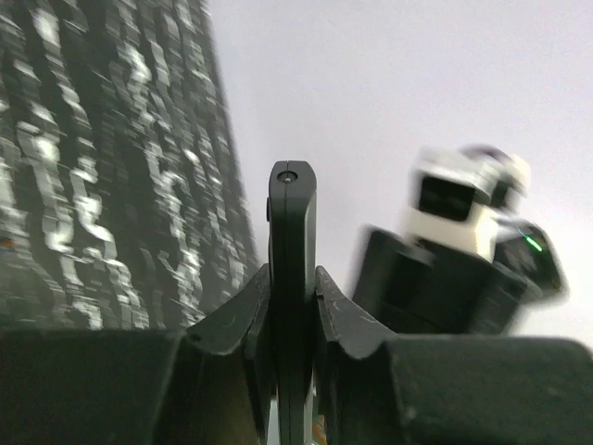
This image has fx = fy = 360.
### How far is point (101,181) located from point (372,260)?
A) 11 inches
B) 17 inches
A

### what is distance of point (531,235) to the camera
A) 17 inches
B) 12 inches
B

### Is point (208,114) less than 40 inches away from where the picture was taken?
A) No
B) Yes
B

